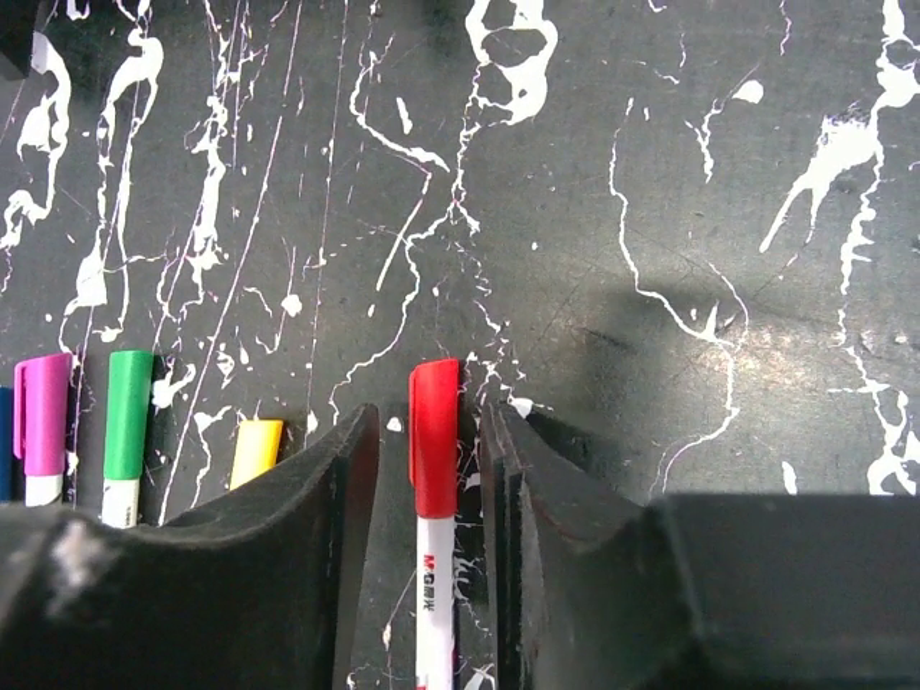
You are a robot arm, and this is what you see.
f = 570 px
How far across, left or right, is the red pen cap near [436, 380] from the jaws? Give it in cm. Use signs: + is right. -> 0.2
